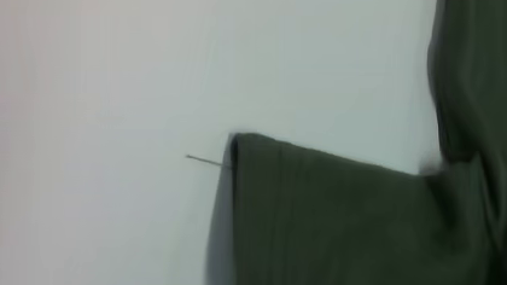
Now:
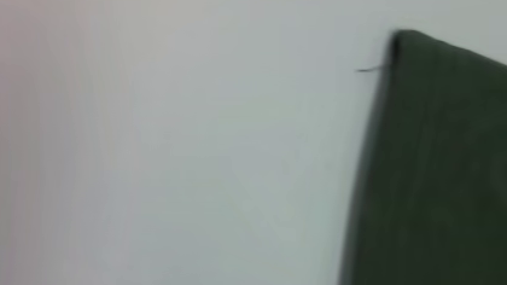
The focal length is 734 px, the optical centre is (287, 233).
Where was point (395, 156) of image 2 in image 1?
[237, 251]
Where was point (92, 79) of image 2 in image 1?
out of view
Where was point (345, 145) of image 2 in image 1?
[180, 240]
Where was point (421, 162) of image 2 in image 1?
[267, 257]
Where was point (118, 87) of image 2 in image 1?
out of view
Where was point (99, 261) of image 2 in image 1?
out of view
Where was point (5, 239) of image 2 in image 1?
out of view
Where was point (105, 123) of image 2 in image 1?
out of view
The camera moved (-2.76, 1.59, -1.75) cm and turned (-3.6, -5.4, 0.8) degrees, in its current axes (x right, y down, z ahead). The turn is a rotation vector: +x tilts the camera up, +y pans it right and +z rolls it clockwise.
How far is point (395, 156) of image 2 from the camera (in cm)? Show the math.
Match in image 1: (237, 251)
Lens distortion: small
Without the rotation = (237, 251) rotated by (3.6, 5.4, -0.8) degrees = (306, 205)
Shift in x = 306 − 395 = -89 px
Pixels from centre = 306 − 287 = 19 px
Depth = (focal length × move right − pixels from centre × move ahead) / shift = (734 × (-2.76) − 19 × (-1.75)) / (-89) = (-2025.84 − (-33.25)) / (-89) = -1992.59 / (-89) = 22.4 cm
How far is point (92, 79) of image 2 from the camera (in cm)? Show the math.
Match in image 1: out of view, so can't triangulate
Depth ≈ 18.9 cm
